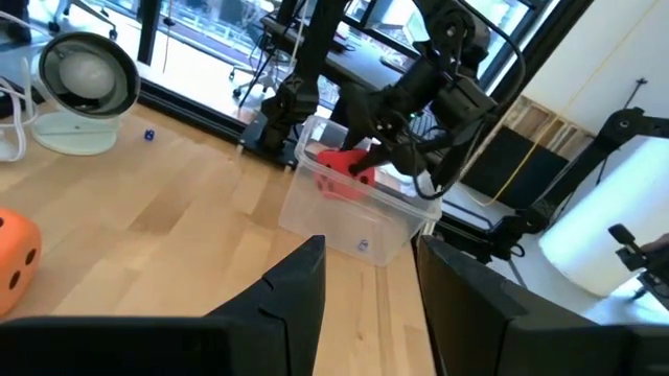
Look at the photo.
How far off is the orange die at (19, 231) from the hand's fingertips?

approximately 354 mm

